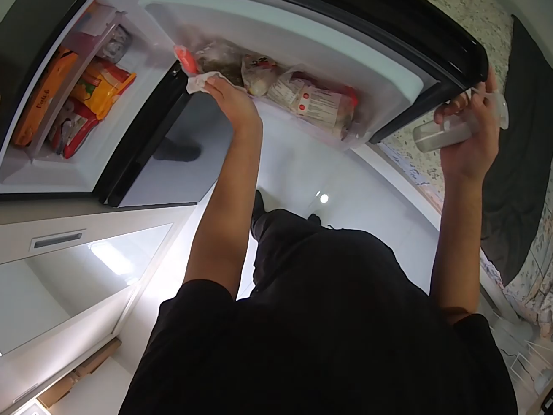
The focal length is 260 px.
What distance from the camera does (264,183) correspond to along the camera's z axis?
141.2 cm

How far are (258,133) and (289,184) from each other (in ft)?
3.26

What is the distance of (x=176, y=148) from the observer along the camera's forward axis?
1264 millimetres

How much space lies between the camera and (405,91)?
257 millimetres

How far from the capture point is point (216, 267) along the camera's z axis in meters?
0.37

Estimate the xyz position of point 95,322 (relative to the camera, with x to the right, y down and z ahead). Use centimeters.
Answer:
(-96.1, 62.1, 104.8)

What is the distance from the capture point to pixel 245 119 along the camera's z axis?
426mm

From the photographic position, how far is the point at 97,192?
1.990 ft

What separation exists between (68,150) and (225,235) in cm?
56.2

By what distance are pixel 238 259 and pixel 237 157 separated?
0.17 metres

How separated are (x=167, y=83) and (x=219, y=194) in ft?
1.37

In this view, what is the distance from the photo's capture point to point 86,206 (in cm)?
60.3

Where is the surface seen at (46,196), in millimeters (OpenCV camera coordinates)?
(-630, -43, 508)

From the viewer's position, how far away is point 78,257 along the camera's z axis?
59.67 inches

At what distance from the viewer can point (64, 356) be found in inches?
31.94

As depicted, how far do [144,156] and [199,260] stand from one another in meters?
0.44

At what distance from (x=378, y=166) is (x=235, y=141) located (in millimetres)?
1001

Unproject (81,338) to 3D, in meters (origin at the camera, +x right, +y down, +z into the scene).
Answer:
(-1.002, 0.687, 0.939)
